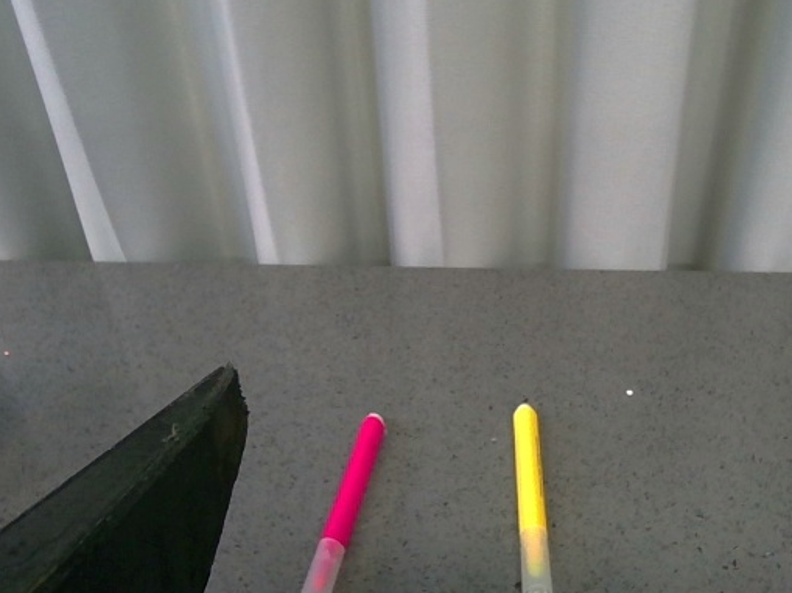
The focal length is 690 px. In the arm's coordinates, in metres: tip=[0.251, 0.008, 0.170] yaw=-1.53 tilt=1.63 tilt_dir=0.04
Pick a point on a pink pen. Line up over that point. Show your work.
Pink pen: at (332, 548)
Going straight down, the gripper lands: below the picture
Error right in the picture ≈ -0.086 m
Error up in the picture ≈ 0.171 m
Picture right, in the arm's axes = (cos(yaw), sin(yaw)) = (cos(-1.53), sin(-1.53)) = (0.041, -0.999)
Picture up, in the arm's axes = (-sin(yaw), cos(yaw)) = (0.999, 0.041)
Move = error right × picture right + error up × picture up = -0.086 × (0.041, -0.999) + 0.171 × (0.999, 0.041) = (0.167, 0.093) m
Target = tip + move = (0.251, 0.008) + (0.167, 0.093) = (0.418, 0.101) m
Length of the move = √(0.167² + 0.093²) = 0.191 m
Lined up before moving (within 0.02 m)? 0.191 ≥ 0.02, so no
